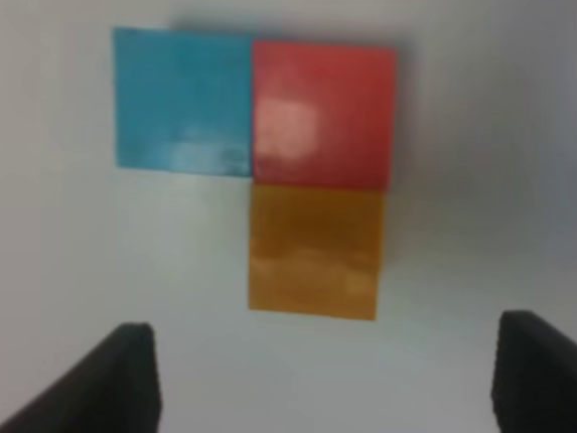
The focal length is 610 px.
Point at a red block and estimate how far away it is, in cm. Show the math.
Location: (322, 116)
Edge pixels: (317, 186), (326, 44)
Span in the image = √((326 - 317)² + (186 - 44)²) = 142 px
Physical span ≈ 4.1 cm
Distance = focal length × physical span / span in the image = 610 × 4.1 / 142 = 17.6 cm
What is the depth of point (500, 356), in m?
0.116
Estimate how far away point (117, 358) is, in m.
0.100
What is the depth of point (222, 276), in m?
0.241
